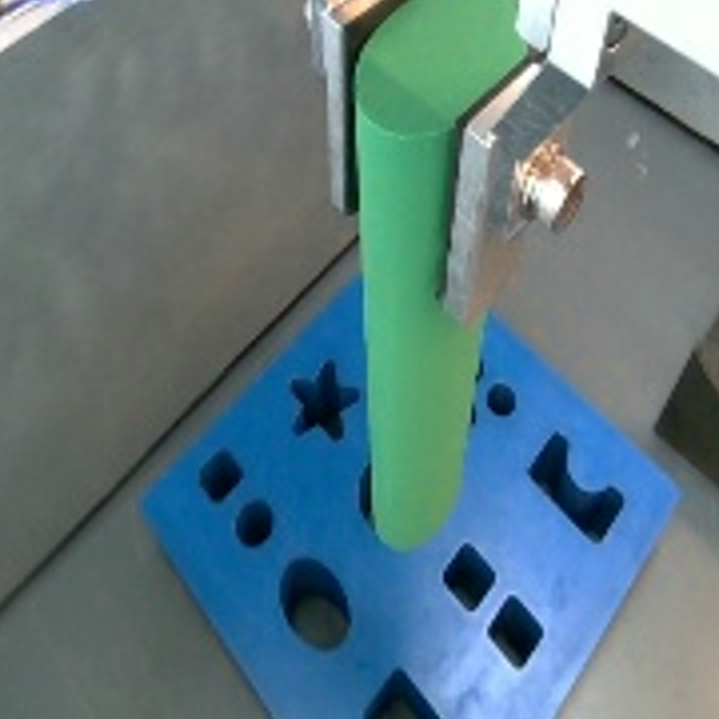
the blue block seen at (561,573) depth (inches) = 13.5
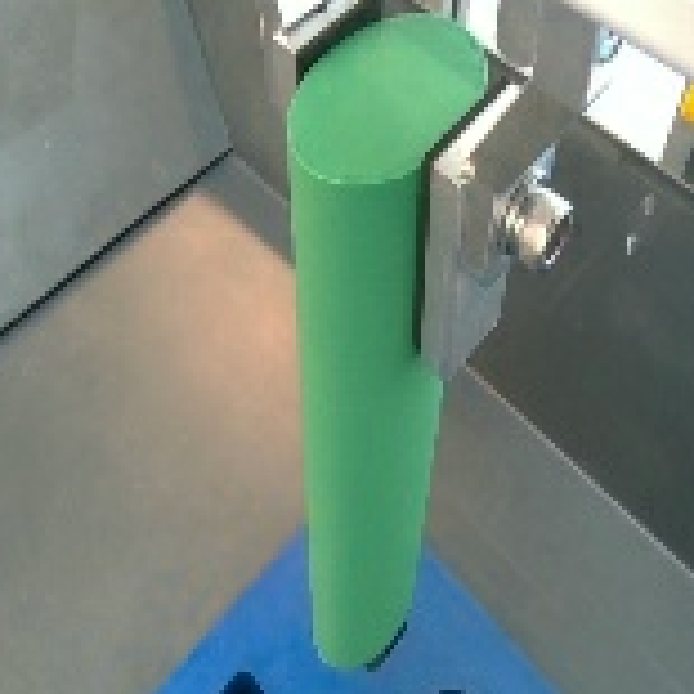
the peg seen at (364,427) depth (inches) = 5.8
